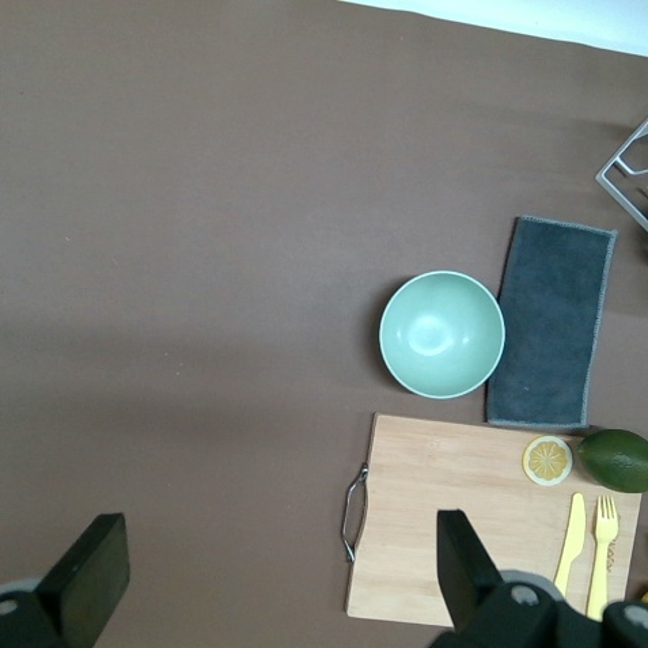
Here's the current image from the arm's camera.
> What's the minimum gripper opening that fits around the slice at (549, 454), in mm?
58 millimetres
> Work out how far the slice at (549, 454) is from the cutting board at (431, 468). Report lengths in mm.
138 millimetres
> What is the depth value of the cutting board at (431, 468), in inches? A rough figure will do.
23 inches
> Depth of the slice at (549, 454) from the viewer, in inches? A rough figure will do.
24 inches
